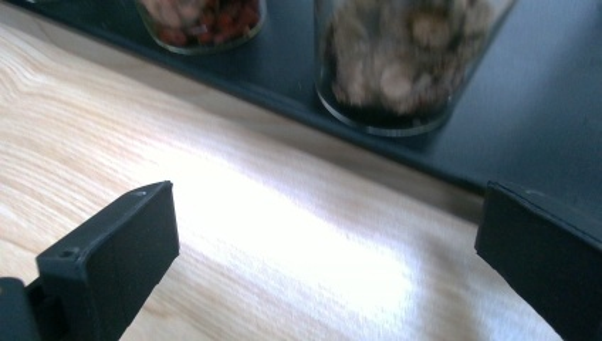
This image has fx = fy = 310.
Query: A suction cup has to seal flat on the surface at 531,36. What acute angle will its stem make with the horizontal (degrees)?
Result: Approximately 89 degrees.
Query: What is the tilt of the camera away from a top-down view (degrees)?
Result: Approximately 30 degrees.
